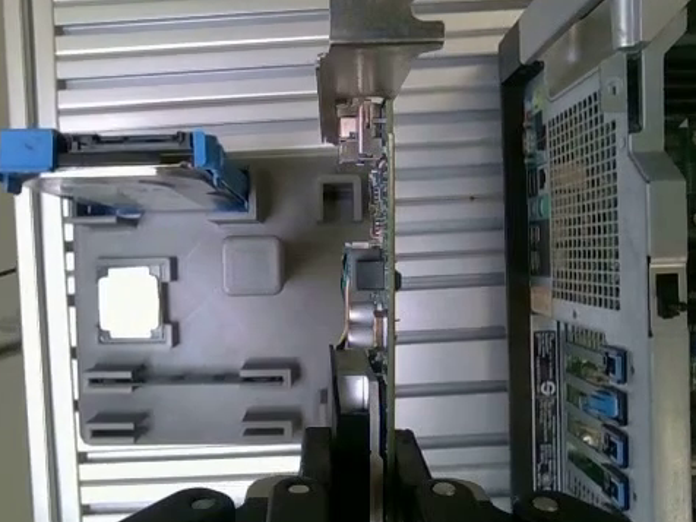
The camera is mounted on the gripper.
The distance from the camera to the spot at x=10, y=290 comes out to 1.23 meters.
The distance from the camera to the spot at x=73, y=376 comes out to 0.42 meters.
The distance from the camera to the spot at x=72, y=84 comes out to 0.42 meters.
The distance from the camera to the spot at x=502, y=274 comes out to 0.42 meters.
